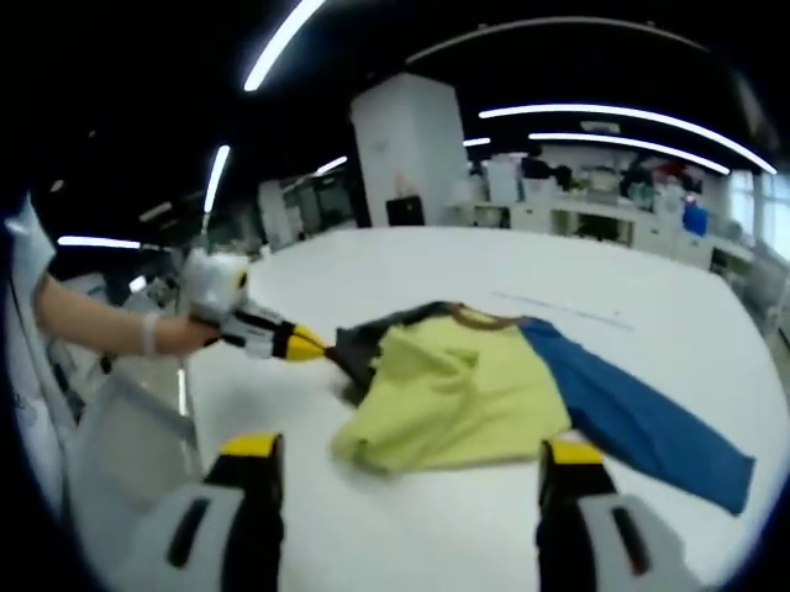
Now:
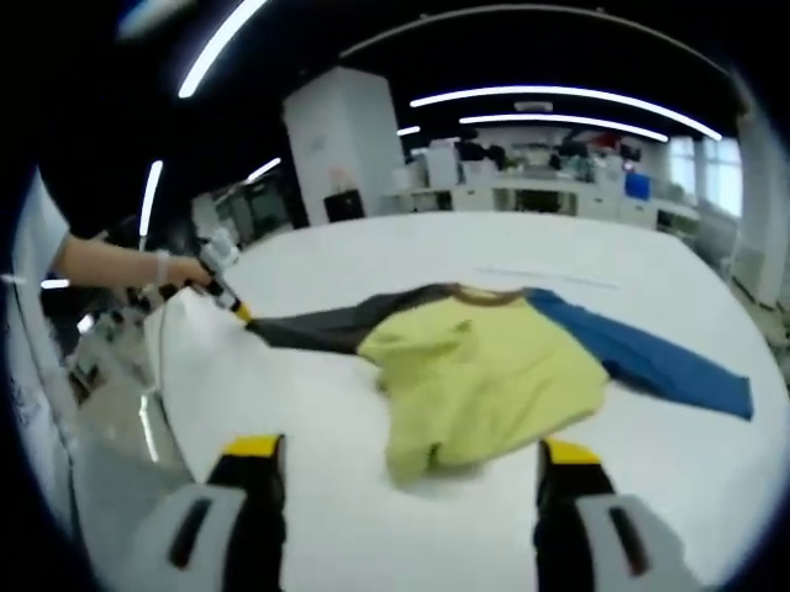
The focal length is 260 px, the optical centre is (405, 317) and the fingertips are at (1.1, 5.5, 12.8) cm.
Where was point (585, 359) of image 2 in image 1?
[553, 401]
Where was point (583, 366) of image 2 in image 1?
[547, 408]
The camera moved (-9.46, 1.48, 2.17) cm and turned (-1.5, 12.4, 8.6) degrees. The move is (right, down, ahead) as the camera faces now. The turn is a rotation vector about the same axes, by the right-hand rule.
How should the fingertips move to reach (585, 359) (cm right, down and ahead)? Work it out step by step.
Match in image 1: (553, 401)
Lens distortion: too large to triangulate
Depth ≈ 24.7 cm
Right of the camera ≈ 20.9 cm
Down from the camera ≈ 4.9 cm
Offset = (right, down, depth) − fingertips = (20.9, 4.9, 24.7) − (1.1, 5.5, 12.8) = (19.8, -0.6, 11.9) cm
Would the fingertips close on that exact spot? no
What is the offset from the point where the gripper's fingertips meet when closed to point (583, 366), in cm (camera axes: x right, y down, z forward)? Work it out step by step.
Match in image 1: (547, 408)
Lens distortion: too large to triangulate
Depth ≈ 24.0 cm
Right of the camera ≈ 20.0 cm
Down from the camera ≈ 5.6 cm
Offset = (right, down, depth) − fingertips = (20.0, 5.6, 24.0) − (1.1, 5.5, 12.8) = (18.9, 0.1, 11.2) cm
Would the fingertips close on that exact spot? no
